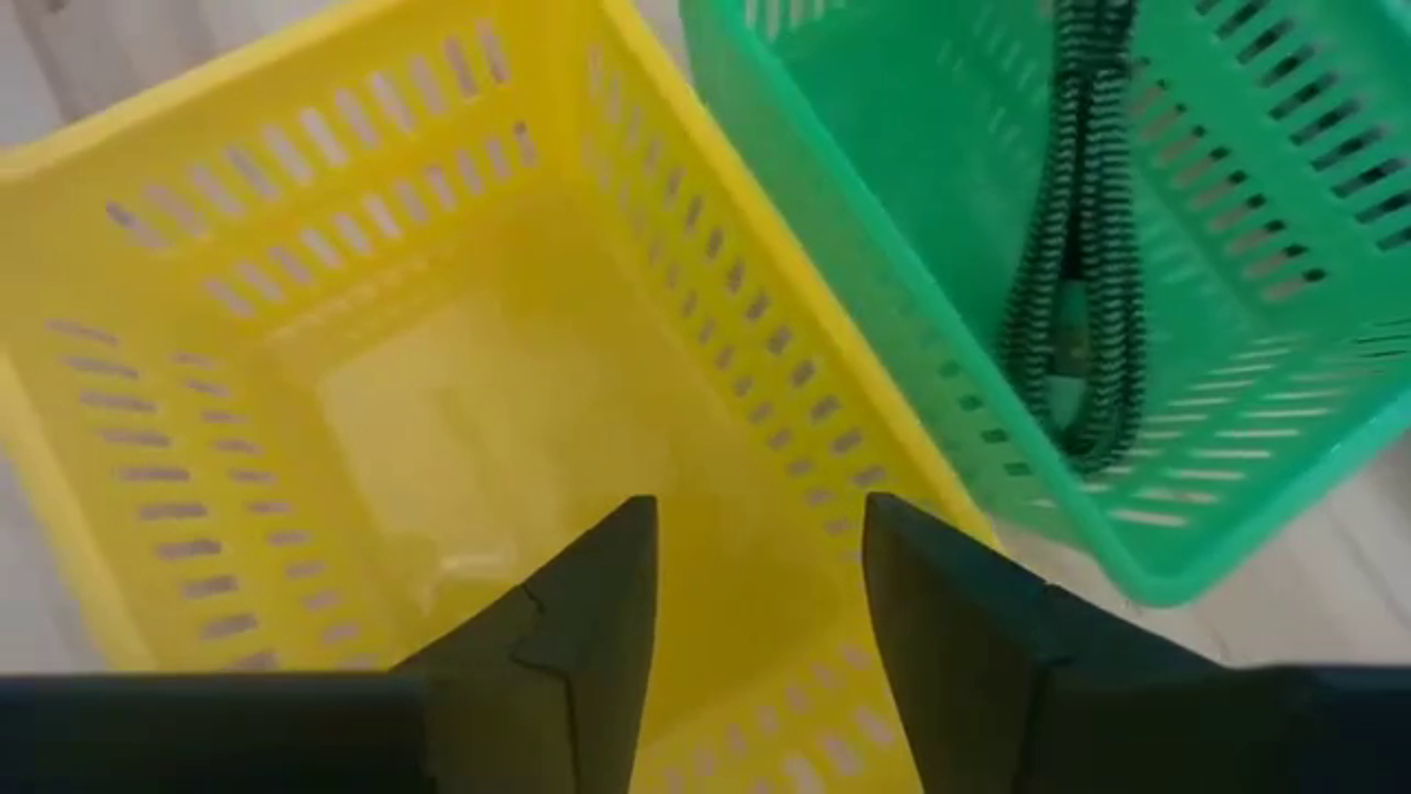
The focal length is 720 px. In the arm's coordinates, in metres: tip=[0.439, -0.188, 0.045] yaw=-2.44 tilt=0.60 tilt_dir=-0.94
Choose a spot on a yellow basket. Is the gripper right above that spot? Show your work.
Yellow basket: at (419, 309)
Where the gripper would land: (736, 538)
Error right in the image ≈ -0.072 m
Error up in the image ≈ 0.051 m
Image right, in the arm's axes = (cos(yaw), sin(yaw)) = (cos(-2.44), sin(-2.44)) = (-0.764, -0.645)
Image up, in the arm's axes = (-sin(yaw), cos(yaw)) = (0.645, -0.764)
Move = error right * image right + error up * image up = -0.072 * (-0.764, -0.645) + 0.051 * (0.645, -0.764) = (0.088, 0.007) m
Target = tip + move = (0.439, -0.188) + (0.088, 0.007) = (0.527, -0.181) m
Length of the move = sqrt(0.088^2 + 0.007^2) = 0.088 m
Lined up (within 0.02 m)? 0.088 >= 0.02, so no
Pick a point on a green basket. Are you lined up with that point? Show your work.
Green basket: at (874, 95)
Where the gripper would land: (736, 538)
Error right in the image ≈ 0.036 m
Error up in the image ≈ 0.109 m
Image right, in the arm's axes = (cos(yaw), sin(yaw)) = (cos(-2.44), sin(-2.44)) = (-0.764, -0.645)
Image up, in the arm's axes = (-sin(yaw), cos(yaw)) = (0.645, -0.764)
Move = error right * image right + error up * image up = 0.036 * (-0.764, -0.645) + 0.109 * (0.645, -0.764) = (0.043, -0.106) m
Target = tip + move = (0.439, -0.188) + (0.043, -0.106) = (0.482, -0.294) m
Length of the move = sqrt(0.043^2 + (-0.106)^2) = 0.114 m
Lined up (within 0.02 m)? 0.114 >= 0.02, so no
